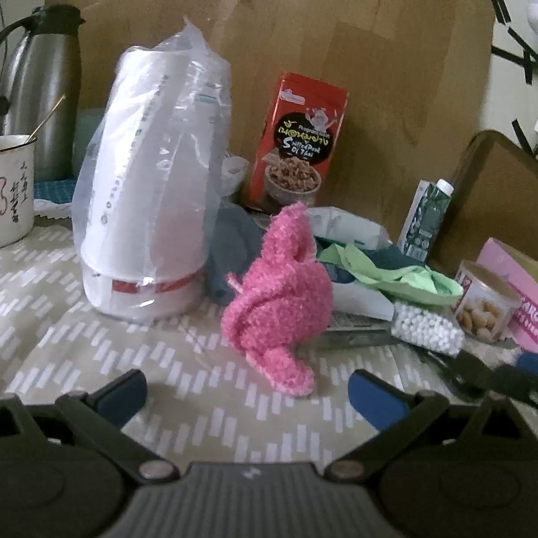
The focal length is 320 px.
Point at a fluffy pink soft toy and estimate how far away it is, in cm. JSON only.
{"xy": [280, 306], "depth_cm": 14.8}
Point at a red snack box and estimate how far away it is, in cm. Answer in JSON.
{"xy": [307, 110], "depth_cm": 31.1}
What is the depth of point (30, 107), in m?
0.282
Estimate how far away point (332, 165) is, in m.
0.440
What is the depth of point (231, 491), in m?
0.051
